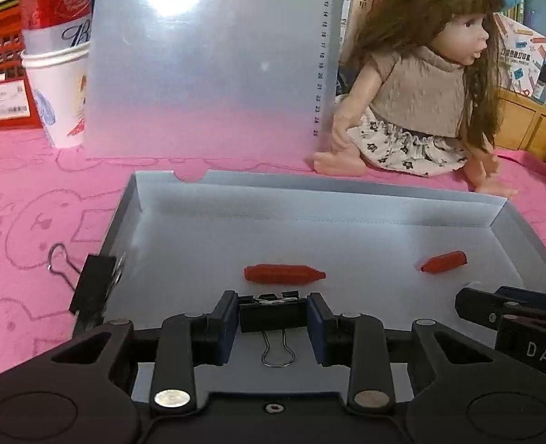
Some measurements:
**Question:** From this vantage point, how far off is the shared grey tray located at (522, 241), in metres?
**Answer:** 0.226

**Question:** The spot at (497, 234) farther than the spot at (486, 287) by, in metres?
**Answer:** 0.045

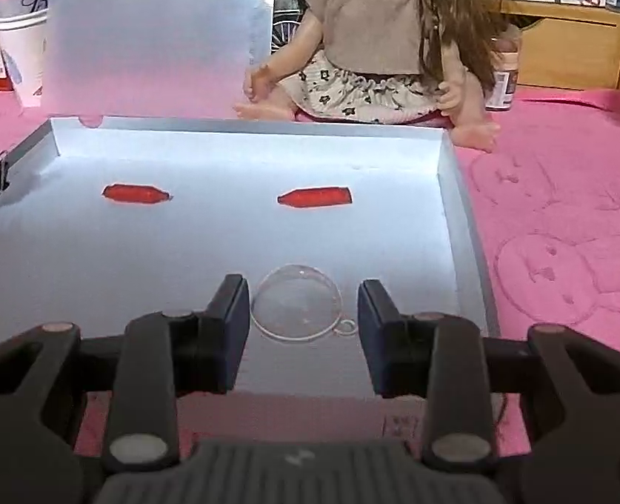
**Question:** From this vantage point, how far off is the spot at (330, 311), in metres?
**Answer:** 0.274

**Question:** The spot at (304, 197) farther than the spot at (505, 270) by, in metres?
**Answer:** 0.049

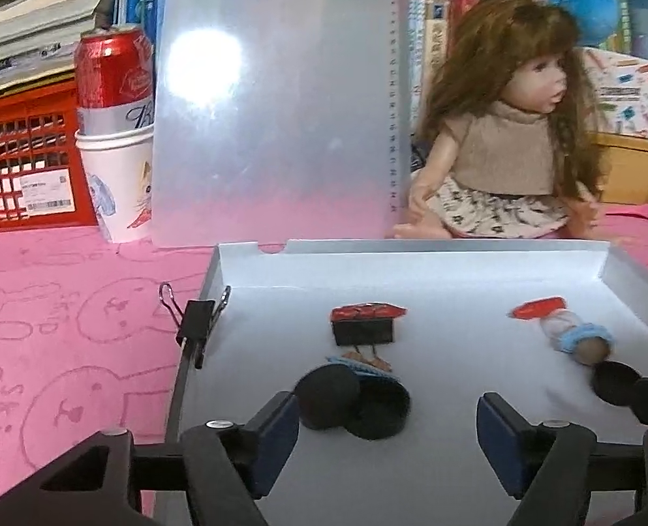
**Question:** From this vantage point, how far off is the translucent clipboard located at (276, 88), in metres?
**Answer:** 0.401

